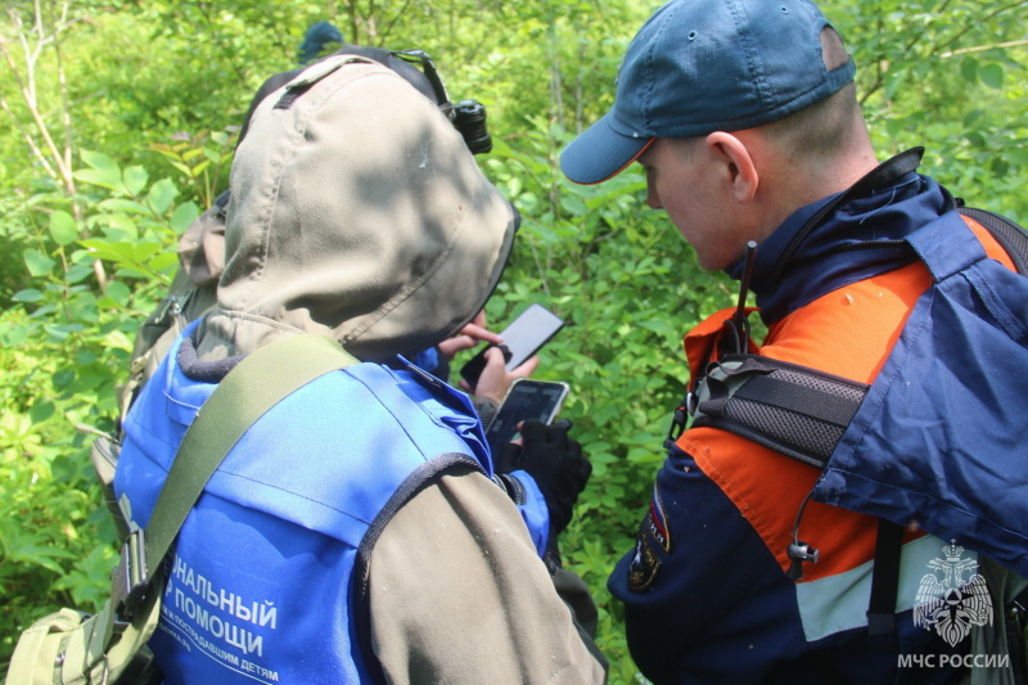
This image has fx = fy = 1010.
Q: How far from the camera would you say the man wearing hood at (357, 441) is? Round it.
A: About 0.84m from the camera.
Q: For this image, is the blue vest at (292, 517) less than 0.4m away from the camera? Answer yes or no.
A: No
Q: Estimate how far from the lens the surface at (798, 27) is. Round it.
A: Roughly 1.06m from the viewpoint.
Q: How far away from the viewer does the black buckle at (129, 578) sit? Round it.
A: Close to 0.89m.
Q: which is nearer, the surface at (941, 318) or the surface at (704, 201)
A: Looks like the surface at (941, 318).
